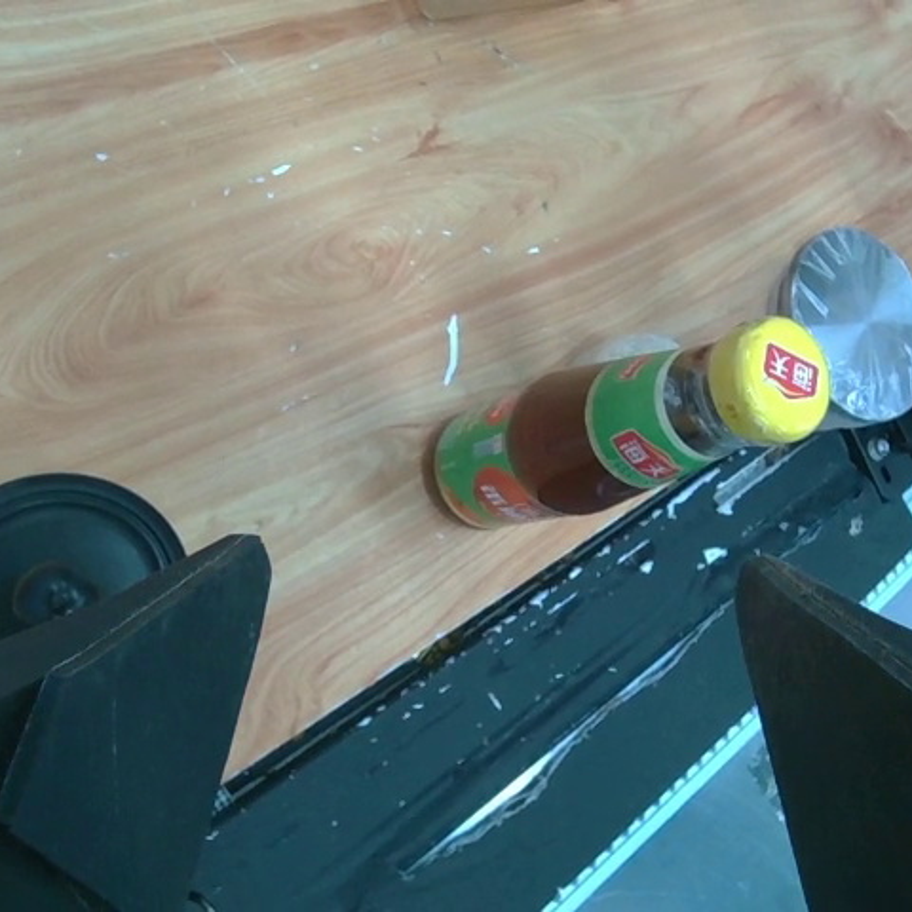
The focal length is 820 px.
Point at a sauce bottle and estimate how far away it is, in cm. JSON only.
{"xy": [618, 426], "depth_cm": 24.3}
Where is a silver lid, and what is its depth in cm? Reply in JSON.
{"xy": [852, 299], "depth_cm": 27.8}
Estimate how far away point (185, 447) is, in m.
0.319
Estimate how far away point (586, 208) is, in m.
0.426
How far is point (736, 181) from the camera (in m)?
0.480
